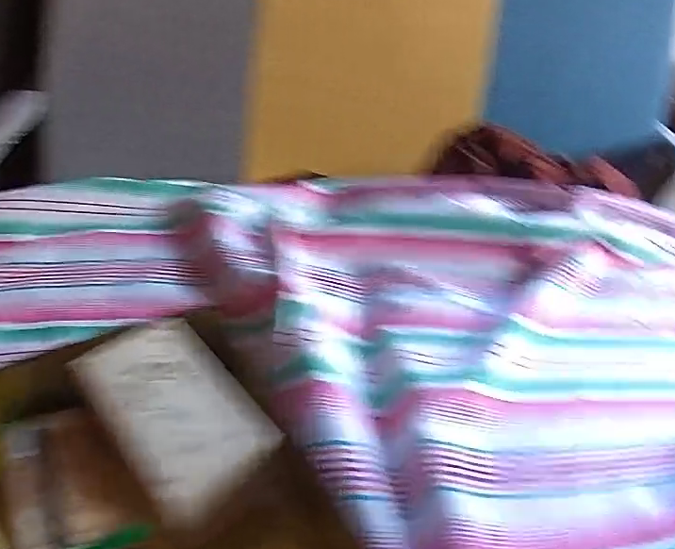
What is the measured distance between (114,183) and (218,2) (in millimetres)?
519

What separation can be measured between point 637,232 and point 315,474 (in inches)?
15.99

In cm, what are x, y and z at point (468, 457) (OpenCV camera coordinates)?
(6.8, 9.5, 28.7)

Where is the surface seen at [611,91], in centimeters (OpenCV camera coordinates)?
(47.6, -36.0, 94.5)

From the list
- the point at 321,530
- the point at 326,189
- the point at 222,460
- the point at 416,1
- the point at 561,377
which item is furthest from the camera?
the point at 416,1

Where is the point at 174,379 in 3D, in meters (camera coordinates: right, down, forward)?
(-0.075, 0.045, 0.256)

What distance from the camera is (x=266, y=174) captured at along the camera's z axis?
0.982 m

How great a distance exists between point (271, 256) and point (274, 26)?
626mm

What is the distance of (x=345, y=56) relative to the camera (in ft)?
2.977

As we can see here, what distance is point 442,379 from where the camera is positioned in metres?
0.329

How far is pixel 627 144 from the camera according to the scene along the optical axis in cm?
98.4

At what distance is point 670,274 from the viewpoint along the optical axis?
0.504m

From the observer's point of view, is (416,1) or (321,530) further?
(416,1)

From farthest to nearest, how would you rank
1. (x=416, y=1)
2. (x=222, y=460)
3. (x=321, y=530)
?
(x=416, y=1), (x=321, y=530), (x=222, y=460)

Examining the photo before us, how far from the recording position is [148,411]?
0.241 meters

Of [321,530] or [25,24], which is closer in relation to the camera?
[321,530]

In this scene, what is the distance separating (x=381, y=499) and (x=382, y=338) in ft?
0.423

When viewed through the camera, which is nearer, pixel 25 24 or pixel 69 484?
pixel 69 484

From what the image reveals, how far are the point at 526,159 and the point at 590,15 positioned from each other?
0.424 meters

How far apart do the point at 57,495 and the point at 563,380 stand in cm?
30.7

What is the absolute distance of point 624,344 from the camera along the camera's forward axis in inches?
15.71

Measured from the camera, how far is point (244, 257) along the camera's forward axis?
406 mm

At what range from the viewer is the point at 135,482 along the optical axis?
238 mm
